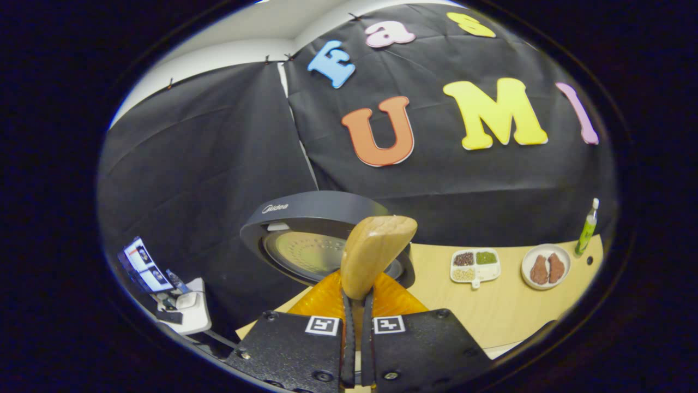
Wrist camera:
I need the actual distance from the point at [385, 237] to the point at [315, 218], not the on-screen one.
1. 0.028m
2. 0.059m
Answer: 2
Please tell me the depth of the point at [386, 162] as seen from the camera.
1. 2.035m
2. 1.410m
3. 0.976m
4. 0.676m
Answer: 4
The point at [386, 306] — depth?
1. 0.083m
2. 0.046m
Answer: 1
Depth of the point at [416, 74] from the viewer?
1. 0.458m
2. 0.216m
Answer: 1
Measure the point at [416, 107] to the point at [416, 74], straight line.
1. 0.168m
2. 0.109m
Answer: 1
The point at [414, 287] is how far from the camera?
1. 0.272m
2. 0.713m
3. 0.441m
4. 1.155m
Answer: 3
